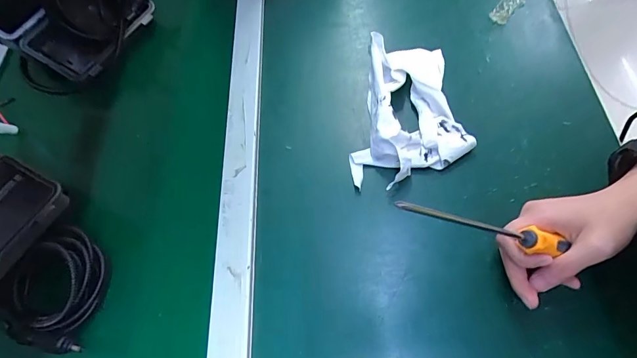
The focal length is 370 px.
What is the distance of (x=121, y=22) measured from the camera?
0.557 metres

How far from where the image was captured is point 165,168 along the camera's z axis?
0.741m

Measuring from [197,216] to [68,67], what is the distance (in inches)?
14.74

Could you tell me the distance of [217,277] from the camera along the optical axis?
381 mm

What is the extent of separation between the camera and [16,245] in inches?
14.09

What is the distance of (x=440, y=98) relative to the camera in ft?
1.384

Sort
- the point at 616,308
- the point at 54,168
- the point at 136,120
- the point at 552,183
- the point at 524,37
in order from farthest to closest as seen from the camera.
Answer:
the point at 136,120 > the point at 54,168 > the point at 524,37 > the point at 552,183 > the point at 616,308

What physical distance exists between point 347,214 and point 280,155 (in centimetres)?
10.8

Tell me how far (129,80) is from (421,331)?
1.875 feet

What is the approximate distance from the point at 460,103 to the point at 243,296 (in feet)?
1.041

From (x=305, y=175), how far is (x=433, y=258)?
0.158 m

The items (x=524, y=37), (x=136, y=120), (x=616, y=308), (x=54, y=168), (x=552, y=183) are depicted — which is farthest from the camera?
(x=136, y=120)

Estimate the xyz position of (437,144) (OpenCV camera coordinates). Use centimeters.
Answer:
(12.7, -3.7, 39.7)

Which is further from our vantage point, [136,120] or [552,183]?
[136,120]

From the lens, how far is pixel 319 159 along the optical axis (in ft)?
1.387

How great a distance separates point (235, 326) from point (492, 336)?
238mm

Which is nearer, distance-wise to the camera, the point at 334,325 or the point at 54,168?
the point at 334,325

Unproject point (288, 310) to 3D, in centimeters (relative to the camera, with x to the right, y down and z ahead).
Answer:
(-3.0, 13.0, 36.6)

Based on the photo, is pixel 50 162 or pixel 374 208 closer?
pixel 374 208

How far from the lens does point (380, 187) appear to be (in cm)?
39.8

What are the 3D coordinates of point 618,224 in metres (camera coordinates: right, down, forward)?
(0.237, 0.036, 0.292)

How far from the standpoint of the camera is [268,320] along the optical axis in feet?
1.188

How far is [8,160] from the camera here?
0.396m
